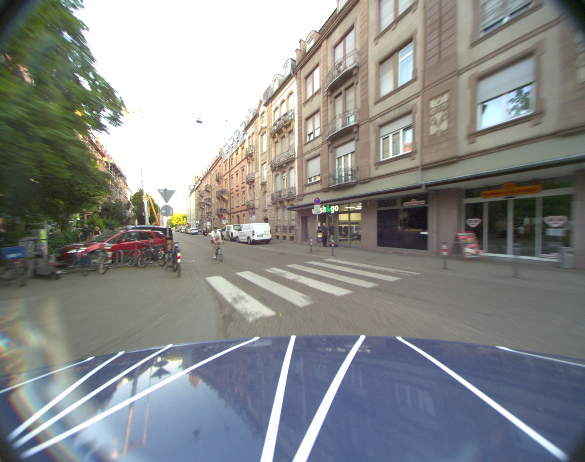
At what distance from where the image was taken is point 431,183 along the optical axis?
31.1 ft

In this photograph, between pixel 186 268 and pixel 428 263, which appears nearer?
pixel 428 263

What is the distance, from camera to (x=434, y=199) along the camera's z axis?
9122 mm

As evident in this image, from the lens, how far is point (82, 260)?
21.9 ft

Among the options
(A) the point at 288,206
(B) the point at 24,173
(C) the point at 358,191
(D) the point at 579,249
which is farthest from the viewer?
(A) the point at 288,206

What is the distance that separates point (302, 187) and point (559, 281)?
597 inches

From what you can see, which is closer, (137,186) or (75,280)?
(75,280)

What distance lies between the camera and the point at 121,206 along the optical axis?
1380 inches

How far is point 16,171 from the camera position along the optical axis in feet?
16.3

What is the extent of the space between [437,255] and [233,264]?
30.5ft

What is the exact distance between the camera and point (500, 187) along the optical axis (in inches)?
308

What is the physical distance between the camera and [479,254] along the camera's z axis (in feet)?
27.8

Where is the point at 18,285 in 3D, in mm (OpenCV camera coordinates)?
(-7121, 1361, 5310)

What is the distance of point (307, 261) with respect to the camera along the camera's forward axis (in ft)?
31.3

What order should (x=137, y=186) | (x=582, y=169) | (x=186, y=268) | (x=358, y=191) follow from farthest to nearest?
(x=137, y=186) → (x=358, y=191) → (x=186, y=268) → (x=582, y=169)

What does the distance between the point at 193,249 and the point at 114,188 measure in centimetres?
737

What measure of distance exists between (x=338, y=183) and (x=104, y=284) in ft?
41.0

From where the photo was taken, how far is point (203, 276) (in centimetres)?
758

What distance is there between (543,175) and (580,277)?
301cm

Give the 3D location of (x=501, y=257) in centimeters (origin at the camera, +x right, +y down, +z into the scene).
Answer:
(801, 94, 791)

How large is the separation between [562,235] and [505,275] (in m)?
2.60

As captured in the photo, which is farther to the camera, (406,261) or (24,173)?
(406,261)

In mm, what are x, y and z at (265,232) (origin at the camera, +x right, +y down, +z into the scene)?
(-2480, -67, 18452)
